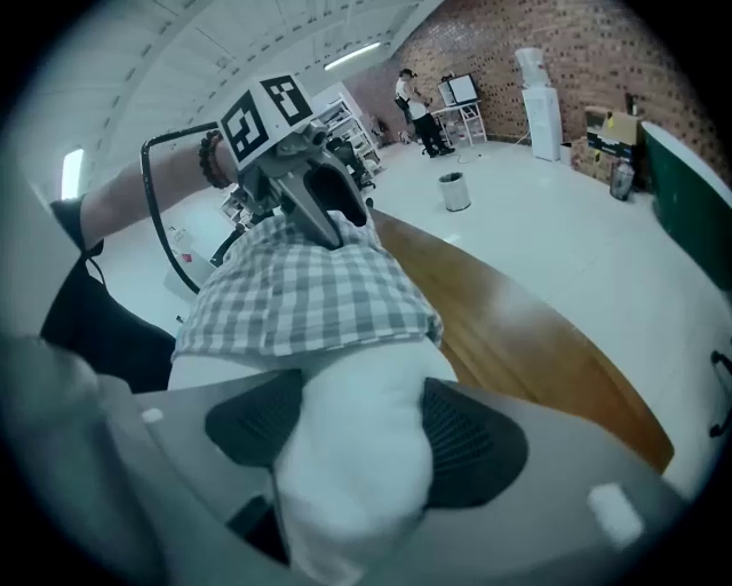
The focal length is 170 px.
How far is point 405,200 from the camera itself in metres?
2.075

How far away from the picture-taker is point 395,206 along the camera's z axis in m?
2.110

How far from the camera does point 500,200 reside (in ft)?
3.994

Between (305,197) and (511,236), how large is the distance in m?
1.405

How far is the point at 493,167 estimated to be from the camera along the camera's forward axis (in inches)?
60.76

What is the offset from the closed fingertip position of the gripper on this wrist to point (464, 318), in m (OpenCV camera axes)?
(0.128, -0.019, 0.086)

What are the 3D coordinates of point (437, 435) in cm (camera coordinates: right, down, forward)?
(3.5, 7.0, 6.6)

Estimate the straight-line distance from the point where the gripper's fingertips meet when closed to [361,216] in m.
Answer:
0.188

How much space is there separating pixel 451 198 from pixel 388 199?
3.827ft

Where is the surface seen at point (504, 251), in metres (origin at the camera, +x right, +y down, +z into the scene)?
(0.926, -0.263, 0.954)

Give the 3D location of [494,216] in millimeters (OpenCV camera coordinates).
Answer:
(1056, -605, 1161)

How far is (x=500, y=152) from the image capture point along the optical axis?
5.411 feet

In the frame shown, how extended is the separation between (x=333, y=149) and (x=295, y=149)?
3.362 m

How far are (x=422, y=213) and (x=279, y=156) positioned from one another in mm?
1852

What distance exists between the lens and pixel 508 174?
134.8cm

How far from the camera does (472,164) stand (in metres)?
1.810

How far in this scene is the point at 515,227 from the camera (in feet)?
3.290

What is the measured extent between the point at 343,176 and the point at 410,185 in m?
2.614

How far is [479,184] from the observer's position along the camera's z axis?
4.899ft

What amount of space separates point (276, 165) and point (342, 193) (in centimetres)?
9.3
